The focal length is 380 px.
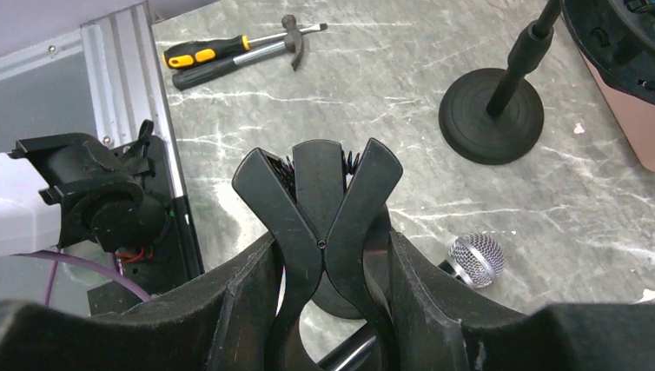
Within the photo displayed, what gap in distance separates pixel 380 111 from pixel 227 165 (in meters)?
0.19

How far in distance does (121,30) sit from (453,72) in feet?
1.41

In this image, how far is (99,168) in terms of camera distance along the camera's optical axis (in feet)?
1.02

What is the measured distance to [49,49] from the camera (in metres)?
0.52

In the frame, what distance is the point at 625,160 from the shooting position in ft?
1.23

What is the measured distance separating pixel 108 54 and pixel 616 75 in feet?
1.81

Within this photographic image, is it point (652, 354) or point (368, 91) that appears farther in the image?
point (368, 91)

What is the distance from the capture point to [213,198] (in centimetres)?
43.5

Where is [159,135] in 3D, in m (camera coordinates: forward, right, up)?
(0.461, -0.199, 0.060)

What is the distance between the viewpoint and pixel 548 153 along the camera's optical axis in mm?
388

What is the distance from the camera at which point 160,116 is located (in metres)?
0.47

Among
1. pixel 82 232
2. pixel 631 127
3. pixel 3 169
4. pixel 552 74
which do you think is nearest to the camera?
pixel 3 169

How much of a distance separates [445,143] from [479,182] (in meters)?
0.06

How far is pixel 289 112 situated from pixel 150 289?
24.6 centimetres

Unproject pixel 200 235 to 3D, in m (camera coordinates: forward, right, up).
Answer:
(0.425, -0.140, -0.056)

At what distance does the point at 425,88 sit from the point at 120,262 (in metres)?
0.39

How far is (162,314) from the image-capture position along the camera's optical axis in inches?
2.78

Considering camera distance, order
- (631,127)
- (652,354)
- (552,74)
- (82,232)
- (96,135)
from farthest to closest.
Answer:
(96,135) → (552,74) → (631,127) → (82,232) → (652,354)

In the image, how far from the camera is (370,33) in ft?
1.50

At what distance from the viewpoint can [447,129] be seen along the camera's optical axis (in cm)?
40.1

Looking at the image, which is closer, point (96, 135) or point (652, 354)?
point (652, 354)

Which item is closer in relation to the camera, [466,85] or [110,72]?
[466,85]

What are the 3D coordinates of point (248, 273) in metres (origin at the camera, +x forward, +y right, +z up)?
(0.100, -0.021, -0.023)
